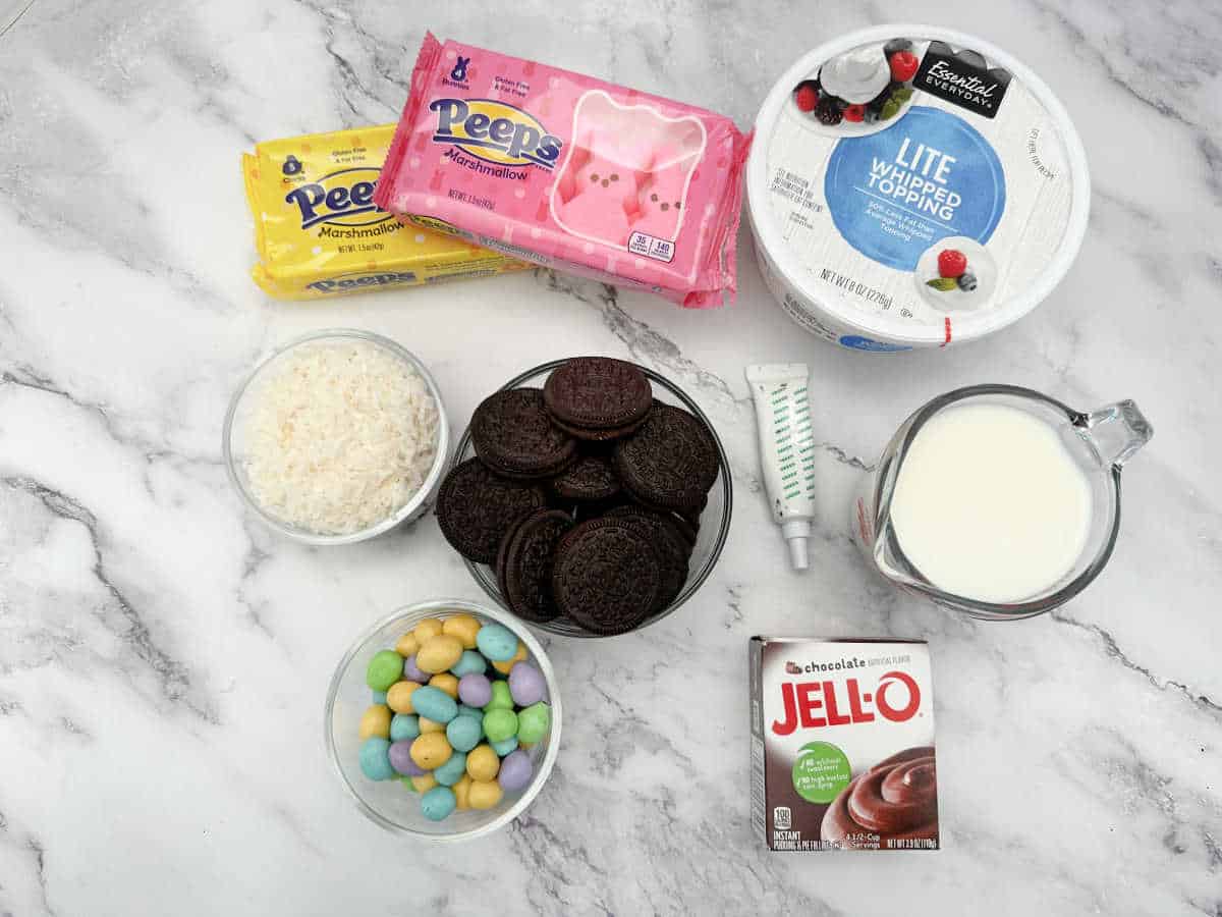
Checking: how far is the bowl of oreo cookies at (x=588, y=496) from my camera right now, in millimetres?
That's 473 mm.

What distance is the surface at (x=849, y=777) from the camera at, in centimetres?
I'd say 50 cm.

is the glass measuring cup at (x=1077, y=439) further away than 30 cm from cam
Yep

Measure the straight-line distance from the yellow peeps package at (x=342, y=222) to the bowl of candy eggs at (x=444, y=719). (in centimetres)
The distance is about 22 cm.

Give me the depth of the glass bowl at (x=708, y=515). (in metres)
The glass bowl at (x=708, y=515) sits about 0.51 m away.

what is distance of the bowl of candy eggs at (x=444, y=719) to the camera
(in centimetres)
48 cm.

